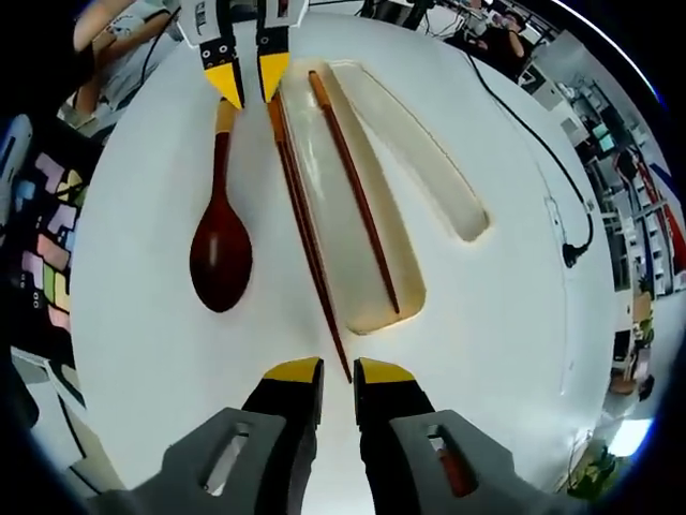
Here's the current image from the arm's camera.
**Question:** What's the camera depth reading for the dark wooden spoon at (220, 249)? Tell me briefly.
**Answer:** 116 mm, roughly.

**Question:** At what distance from the camera does point (281, 306) appear? Tell me briefly.
**Answer:** 129 mm, roughly.

**Question:** Say which is more distant from the camera: the white cutlery case at (441, 184) or point (232, 128). Tell me briefly.
**Answer:** The white cutlery case at (441, 184).

**Question:** Estimate how far from the lens point (467, 155) is. Tell me briefly.
**Answer:** Depth: 194 mm.

**Question:** closer one? point (177, 252) / point (478, 121)
Tell me briefly.
**Answer:** Point (177, 252), I think.

**Question:** Which is the more distant of point (474, 114) and point (426, 281)? Tell me briefly.
**Answer:** Point (474, 114), by depth.

**Question:** So how far is the dark wooden spoon at (220, 249) from the white cutlery case at (441, 184)? Answer in a sentence.
**Answer:** My estimate is 174 mm.

